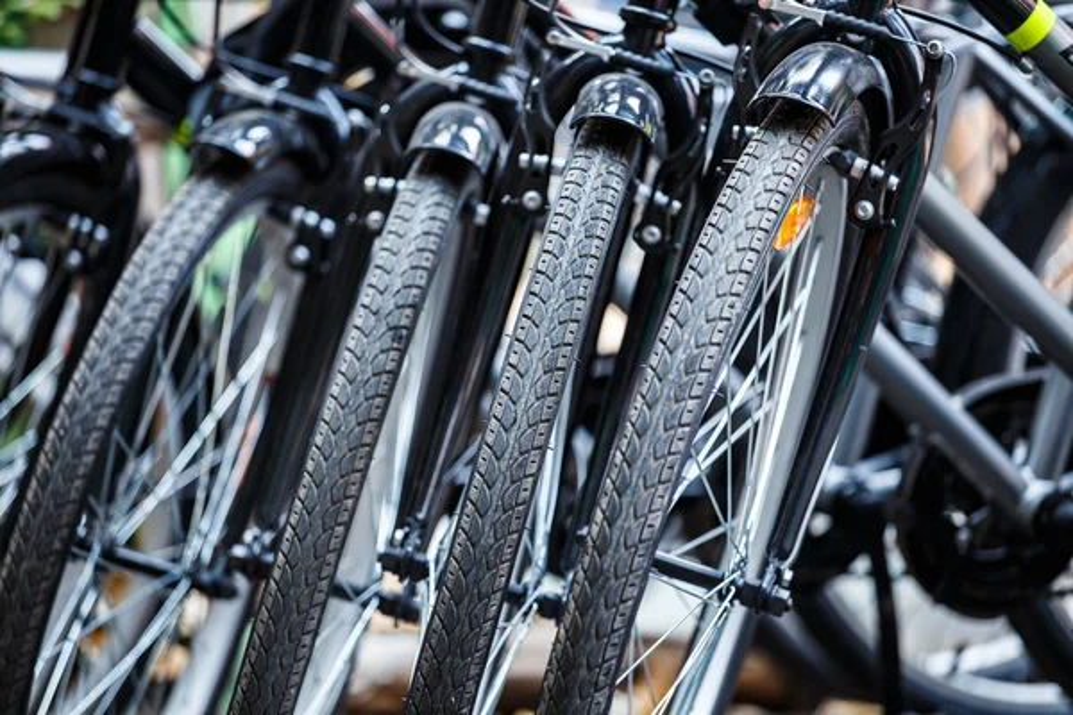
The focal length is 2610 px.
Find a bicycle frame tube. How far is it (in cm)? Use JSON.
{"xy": [848, 340], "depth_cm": 176.4}
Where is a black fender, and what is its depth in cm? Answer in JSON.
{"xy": [828, 83], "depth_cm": 162.2}
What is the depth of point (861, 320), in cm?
175.9
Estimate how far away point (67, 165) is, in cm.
212.4
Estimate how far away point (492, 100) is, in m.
1.877
